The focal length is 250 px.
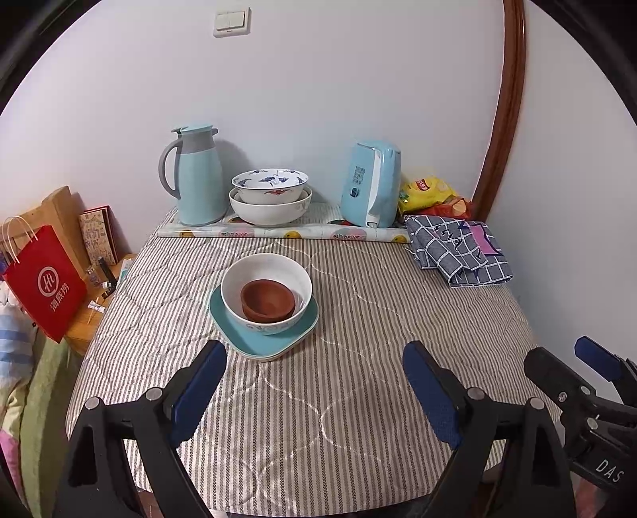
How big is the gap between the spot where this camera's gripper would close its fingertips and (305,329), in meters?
0.207

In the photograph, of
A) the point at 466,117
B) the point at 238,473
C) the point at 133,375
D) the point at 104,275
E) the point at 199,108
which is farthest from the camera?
the point at 104,275

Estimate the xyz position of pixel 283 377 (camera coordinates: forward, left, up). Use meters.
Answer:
(0.305, 0.042, -0.133)

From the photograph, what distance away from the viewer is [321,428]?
0.851 ft

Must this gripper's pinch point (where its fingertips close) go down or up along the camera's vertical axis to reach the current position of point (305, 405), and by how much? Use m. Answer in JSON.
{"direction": "down", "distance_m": 0.127}

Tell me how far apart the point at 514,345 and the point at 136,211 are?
109.0cm

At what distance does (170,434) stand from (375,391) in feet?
0.958

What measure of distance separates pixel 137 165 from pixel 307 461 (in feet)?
2.701

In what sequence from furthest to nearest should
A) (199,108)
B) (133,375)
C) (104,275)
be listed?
(104,275), (199,108), (133,375)

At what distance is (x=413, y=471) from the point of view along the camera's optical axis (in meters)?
0.213

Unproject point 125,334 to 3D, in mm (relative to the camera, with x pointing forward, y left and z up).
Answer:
(314, 319, -97)

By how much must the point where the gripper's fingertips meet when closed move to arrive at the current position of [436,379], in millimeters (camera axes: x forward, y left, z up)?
(-50, -48, -5)

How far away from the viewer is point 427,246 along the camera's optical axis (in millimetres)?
478

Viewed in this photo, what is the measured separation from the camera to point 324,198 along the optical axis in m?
0.688

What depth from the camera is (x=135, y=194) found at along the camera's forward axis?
59.5 cm

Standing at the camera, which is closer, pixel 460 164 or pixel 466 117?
pixel 466 117

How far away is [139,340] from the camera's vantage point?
1.029 feet

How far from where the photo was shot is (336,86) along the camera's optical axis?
1.568ft

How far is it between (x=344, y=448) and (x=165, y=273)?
44.1 cm

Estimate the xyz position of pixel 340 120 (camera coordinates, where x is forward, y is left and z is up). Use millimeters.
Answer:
(542, -66, 407)

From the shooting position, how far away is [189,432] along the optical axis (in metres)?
0.068

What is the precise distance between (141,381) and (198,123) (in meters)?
0.609

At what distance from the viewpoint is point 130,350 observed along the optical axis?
29.6 cm

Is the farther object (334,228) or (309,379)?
(334,228)

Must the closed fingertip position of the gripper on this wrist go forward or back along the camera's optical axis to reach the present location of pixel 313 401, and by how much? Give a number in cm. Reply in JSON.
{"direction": "forward", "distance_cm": 15.5}

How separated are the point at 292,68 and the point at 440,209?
20.93 inches

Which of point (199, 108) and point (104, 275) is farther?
point (104, 275)
